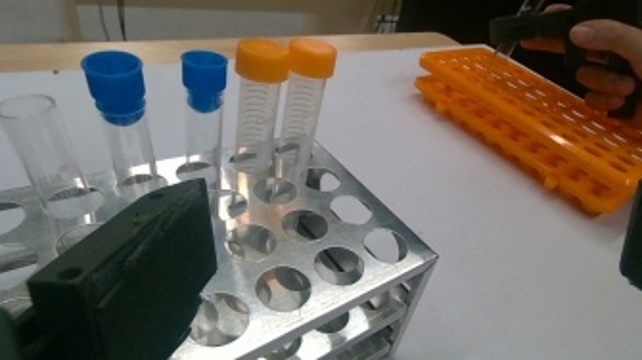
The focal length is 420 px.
- How long is the blue cap at (202, 64) in reality? Roughly is fine. Write numbers in words.
- Twenty-three millimetres
- Tell me the distance from the camera to the orange rack. Roughly is fine. Write numbers in words.
- Three hundred forty-three millimetres
- Width of the blue cap at (202, 64) please. Roughly is fine. Write numbers in words.
- Fifteen millimetres
- Where along the depth axis is the orange-capped tube at (313, 54), counting from the camera? Roughly is fine. Write numbers in words.
- One hundred seventy-one millimetres
- I want to know how far the blue cap at (202, 64) is from the camera. Roughly is fine. Write numbers in words.
- One hundred fifty-three millimetres
